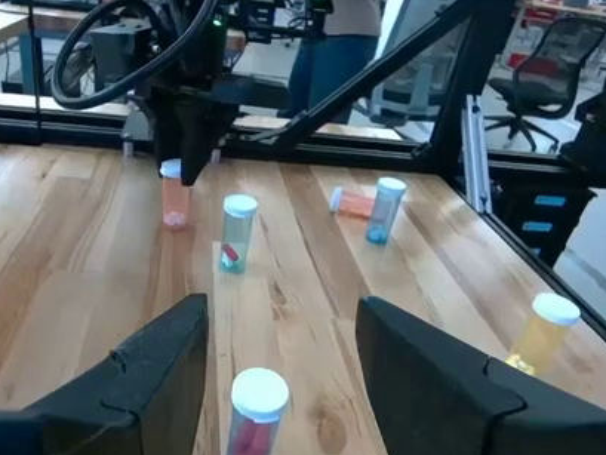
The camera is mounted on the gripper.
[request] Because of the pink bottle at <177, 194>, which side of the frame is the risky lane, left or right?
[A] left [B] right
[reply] A
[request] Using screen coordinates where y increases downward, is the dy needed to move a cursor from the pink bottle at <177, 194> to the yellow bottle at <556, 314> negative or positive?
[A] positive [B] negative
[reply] A
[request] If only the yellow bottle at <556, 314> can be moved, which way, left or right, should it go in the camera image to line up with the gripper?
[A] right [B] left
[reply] B
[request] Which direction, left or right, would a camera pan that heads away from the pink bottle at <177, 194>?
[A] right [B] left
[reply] A
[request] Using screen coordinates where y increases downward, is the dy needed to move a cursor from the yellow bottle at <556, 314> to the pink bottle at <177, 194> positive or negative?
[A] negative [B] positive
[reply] A
